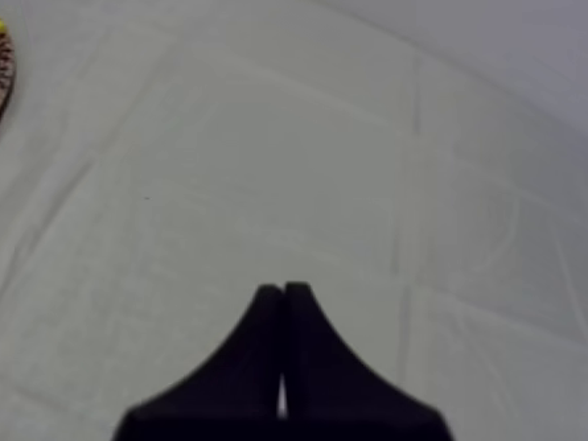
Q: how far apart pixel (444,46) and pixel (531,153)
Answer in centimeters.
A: 17.4 centimeters.
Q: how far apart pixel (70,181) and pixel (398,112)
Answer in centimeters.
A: 31.1 centimeters.
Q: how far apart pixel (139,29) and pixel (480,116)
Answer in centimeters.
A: 37.3 centimeters.
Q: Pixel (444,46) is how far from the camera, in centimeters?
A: 58.9 centimeters.
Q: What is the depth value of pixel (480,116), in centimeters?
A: 53.5 centimeters.
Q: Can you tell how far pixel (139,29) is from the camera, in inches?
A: 18.4 inches.
